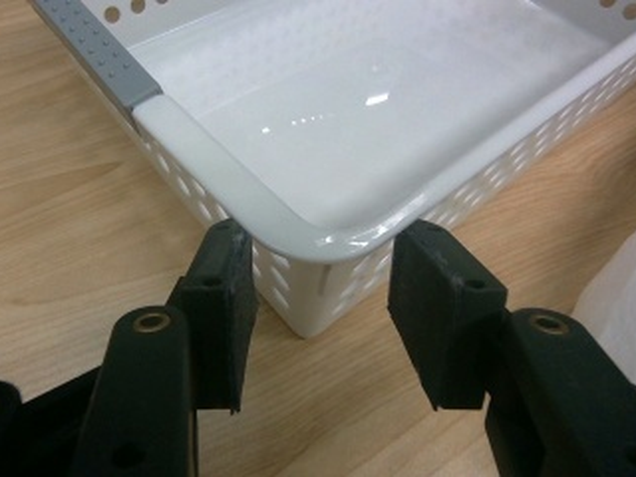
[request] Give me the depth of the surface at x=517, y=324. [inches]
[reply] 2.8 in
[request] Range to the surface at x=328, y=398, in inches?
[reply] 6.0 in
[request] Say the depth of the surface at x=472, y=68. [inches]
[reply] 10.0 in
